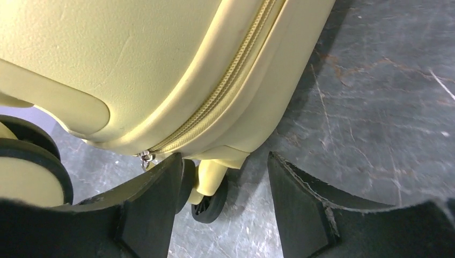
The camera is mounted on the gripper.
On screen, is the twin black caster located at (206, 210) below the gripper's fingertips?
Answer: yep
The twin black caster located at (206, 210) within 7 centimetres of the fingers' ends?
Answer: nope
